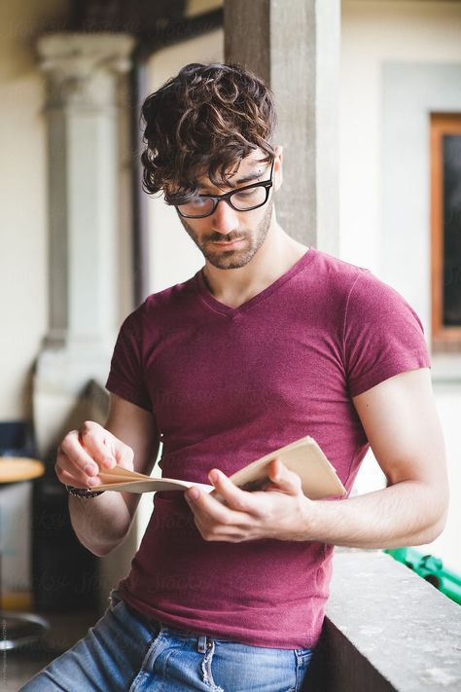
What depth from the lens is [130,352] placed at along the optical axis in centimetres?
166

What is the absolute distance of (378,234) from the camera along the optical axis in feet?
14.9

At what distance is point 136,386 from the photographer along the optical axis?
5.48 feet

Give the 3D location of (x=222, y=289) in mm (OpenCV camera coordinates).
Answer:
(-14, -97, 1586)

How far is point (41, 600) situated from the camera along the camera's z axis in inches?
188

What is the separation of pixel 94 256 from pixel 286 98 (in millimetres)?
3071

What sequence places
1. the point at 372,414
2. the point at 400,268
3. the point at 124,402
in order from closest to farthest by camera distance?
the point at 372,414, the point at 124,402, the point at 400,268

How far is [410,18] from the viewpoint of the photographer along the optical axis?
15.0 feet

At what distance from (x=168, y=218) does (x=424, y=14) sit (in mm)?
1638

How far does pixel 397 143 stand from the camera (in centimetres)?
455

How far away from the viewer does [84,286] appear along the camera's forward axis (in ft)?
16.0

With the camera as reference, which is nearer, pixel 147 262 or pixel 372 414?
pixel 372 414

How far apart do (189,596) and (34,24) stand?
4118 mm

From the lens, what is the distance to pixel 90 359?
479 cm

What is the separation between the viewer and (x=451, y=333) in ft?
15.6

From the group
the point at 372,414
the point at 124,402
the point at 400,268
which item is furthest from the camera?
the point at 400,268

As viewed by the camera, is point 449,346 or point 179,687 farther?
point 449,346

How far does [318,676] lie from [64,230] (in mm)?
3716

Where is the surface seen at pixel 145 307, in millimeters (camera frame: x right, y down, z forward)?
(-156, -71, 1685)

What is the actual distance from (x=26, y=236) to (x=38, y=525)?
1.54 m

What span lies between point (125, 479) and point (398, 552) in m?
0.96

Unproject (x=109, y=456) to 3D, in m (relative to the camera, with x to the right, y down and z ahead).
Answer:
(-0.18, 0.16, 1.36)

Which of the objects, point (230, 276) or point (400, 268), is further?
point (400, 268)
